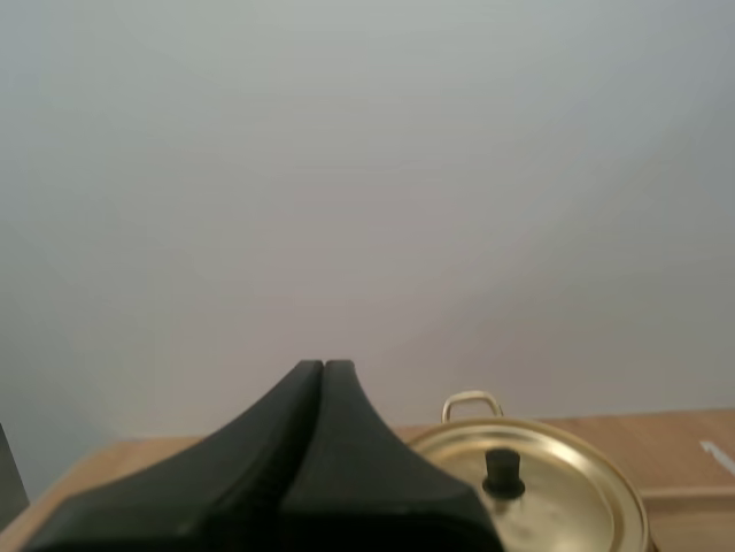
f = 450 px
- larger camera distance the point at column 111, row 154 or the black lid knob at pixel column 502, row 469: the point at column 111, row 154
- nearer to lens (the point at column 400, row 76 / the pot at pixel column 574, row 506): the pot at pixel column 574, row 506
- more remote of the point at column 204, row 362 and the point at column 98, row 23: the point at column 204, row 362
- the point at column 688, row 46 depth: 40.8 centimeters
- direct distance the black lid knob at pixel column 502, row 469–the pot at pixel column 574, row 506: 5.2 centimeters
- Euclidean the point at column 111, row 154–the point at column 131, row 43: 10.9 centimeters
